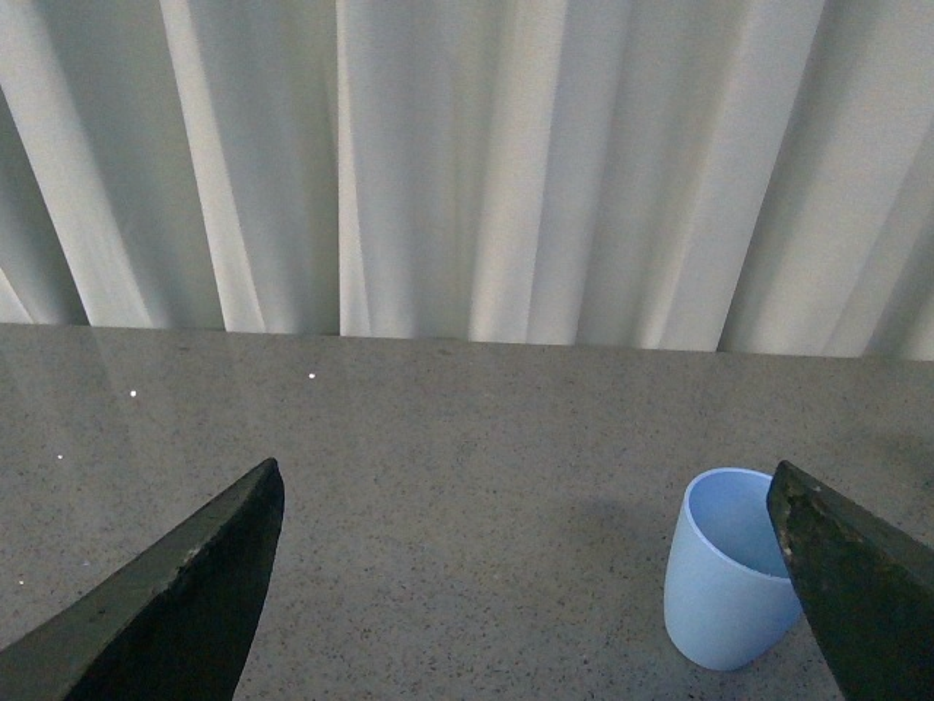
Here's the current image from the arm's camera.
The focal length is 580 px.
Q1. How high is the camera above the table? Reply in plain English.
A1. The camera is at 33.1 centimeters.

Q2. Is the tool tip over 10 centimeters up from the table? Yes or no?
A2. yes

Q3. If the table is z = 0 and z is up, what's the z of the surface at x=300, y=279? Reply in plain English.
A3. Its height is 6.3 centimeters.

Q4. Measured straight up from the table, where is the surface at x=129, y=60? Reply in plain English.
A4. It's 28.3 centimeters up.

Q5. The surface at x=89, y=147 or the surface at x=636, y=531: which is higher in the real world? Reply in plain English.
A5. The surface at x=89, y=147 is higher.

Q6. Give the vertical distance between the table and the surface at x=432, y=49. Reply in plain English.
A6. It's 29.9 centimeters up.

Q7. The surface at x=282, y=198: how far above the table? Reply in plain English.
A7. Its height is 15.8 centimeters.

